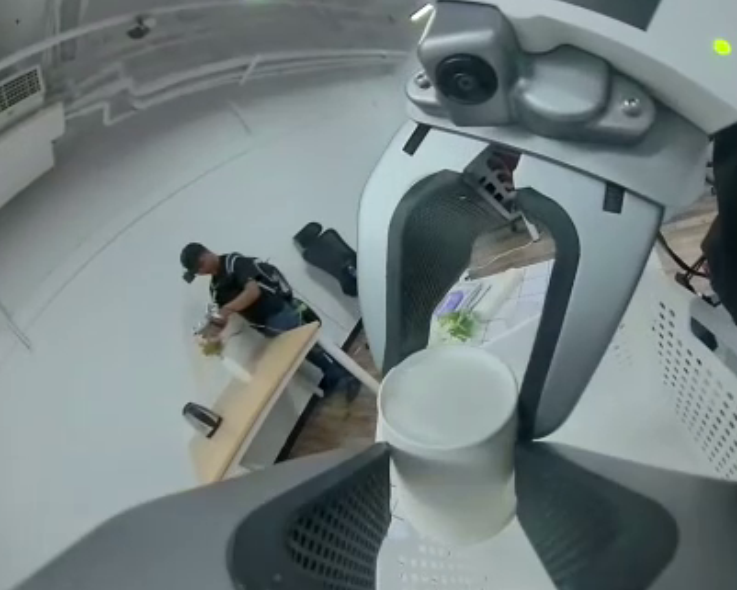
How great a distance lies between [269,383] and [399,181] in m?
1.528

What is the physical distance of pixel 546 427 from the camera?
0.295 feet

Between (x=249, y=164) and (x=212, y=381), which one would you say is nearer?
(x=212, y=381)

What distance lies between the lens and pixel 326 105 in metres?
3.517

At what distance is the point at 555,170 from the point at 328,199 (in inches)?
131.97

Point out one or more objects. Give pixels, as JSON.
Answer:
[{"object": "cup", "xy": [445, 414]}]

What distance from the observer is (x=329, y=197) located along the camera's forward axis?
323.6 centimetres

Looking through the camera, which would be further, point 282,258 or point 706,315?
point 282,258

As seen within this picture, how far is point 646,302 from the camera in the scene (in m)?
0.192

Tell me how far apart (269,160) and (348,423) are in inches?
103.91

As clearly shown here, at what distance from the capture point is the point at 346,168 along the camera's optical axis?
11.503 feet

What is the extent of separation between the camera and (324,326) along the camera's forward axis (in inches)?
110.59

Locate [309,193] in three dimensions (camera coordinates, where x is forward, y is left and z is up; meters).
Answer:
(3.073, 0.672, 1.104)

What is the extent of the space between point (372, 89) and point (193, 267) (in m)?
4.198

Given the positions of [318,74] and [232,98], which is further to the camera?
[318,74]

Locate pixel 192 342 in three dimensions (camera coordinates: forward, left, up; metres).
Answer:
(2.061, 1.360, -0.341)

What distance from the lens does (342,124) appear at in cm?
363.4

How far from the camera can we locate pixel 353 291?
9.137 feet
